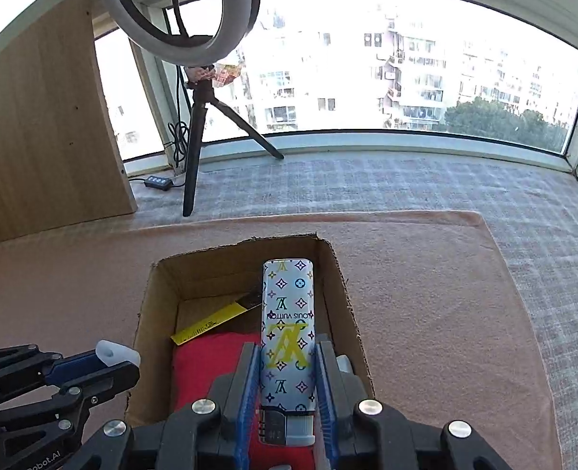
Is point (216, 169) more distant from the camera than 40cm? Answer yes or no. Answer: yes
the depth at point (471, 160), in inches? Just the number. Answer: 18.9
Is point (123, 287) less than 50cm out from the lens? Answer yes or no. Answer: yes
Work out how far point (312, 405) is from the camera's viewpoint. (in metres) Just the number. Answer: 0.101
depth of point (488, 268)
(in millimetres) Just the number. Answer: 295
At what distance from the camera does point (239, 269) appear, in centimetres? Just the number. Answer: 28.6
